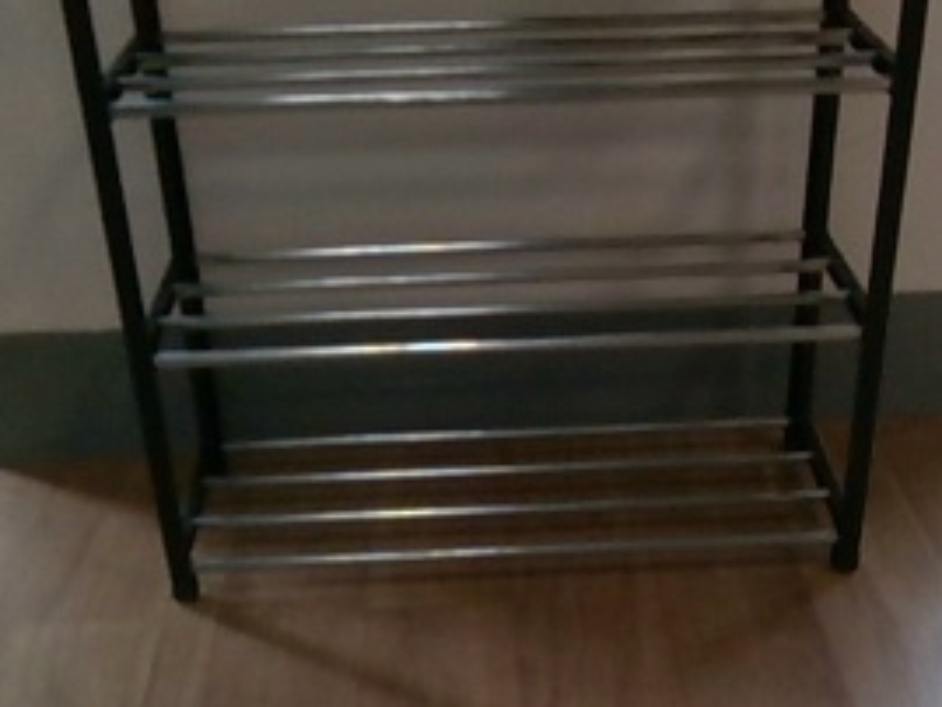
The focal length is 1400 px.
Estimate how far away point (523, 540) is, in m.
1.083
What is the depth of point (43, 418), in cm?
118.8
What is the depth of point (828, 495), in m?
1.118
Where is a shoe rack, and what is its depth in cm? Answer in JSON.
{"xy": [656, 481], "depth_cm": 116.1}
